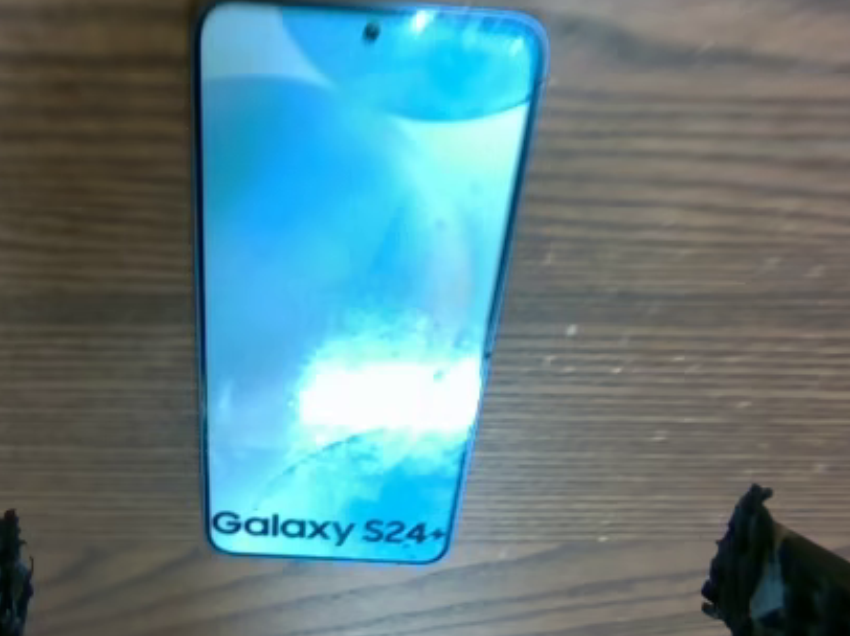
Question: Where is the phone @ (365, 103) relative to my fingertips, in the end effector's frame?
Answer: 0.4 centimetres to the right, 4.9 centimetres up and 8.2 centimetres forward

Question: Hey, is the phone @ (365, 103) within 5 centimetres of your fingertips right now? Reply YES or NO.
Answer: NO

